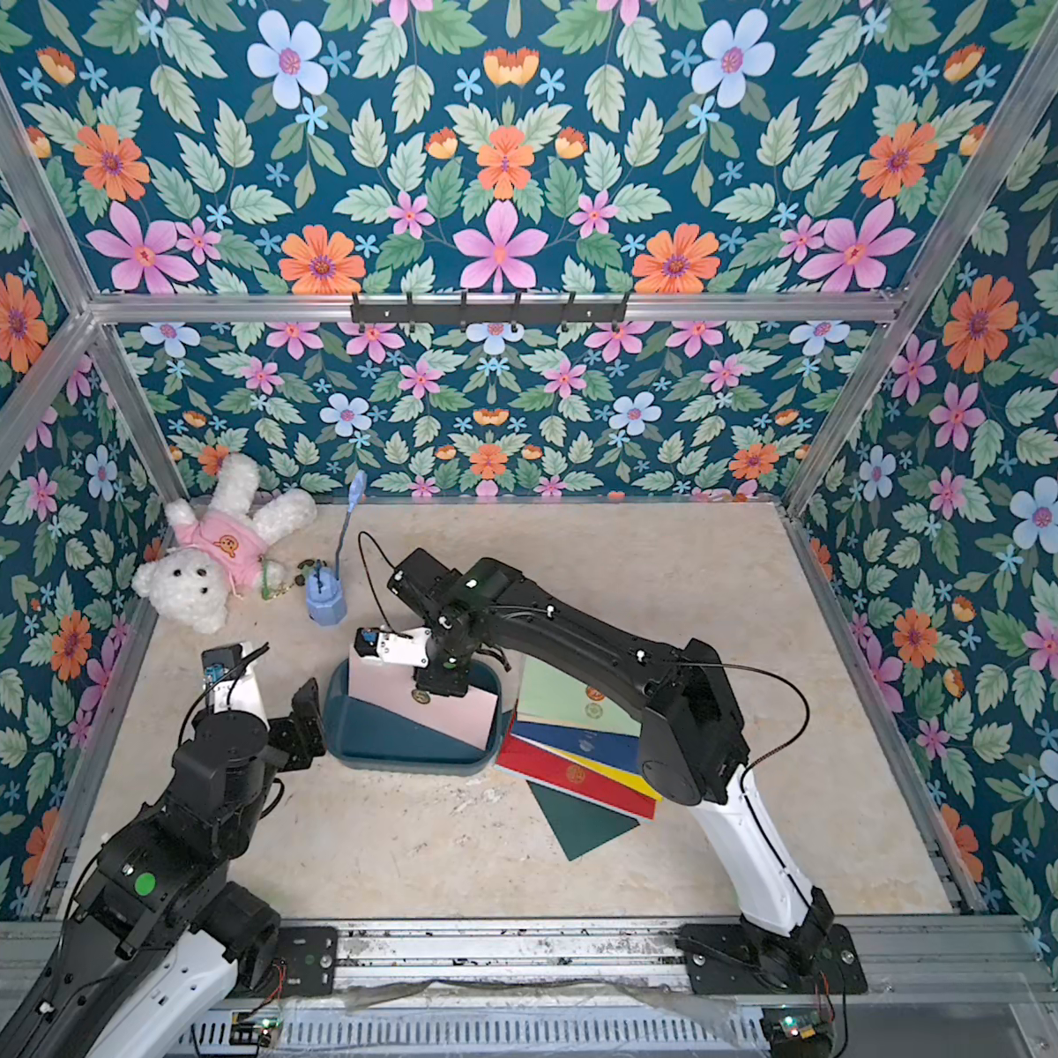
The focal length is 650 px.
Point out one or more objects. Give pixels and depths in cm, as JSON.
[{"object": "white teddy bear pink shirt", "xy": [219, 555], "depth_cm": 104.2}, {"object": "dark green envelope", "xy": [577, 825], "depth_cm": 85.6}, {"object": "aluminium front rail", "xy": [389, 979], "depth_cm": 74.0}, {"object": "red envelope", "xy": [521, 757], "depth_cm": 91.6}, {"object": "dark blue envelope", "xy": [627, 750], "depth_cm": 91.2}, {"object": "metal hook rail", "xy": [516, 312], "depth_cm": 93.2}]
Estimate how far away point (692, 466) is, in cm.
121.2
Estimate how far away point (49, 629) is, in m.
0.90
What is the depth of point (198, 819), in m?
0.51
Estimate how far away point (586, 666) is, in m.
0.59
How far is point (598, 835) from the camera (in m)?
0.84
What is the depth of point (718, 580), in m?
1.11
